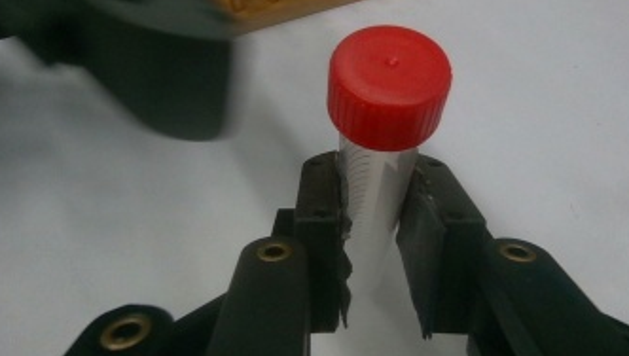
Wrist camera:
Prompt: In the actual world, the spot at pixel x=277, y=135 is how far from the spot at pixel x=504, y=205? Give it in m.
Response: 0.143 m

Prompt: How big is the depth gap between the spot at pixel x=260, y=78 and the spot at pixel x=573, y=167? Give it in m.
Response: 0.058 m

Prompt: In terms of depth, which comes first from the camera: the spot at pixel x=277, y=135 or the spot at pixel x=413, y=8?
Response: The spot at pixel x=277, y=135

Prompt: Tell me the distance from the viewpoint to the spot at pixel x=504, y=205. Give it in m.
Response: 0.228 m

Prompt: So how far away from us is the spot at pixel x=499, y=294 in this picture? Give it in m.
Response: 0.061 m

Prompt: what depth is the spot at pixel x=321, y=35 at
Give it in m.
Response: 0.322 m

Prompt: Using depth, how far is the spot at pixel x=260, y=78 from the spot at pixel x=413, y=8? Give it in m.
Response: 0.146 m

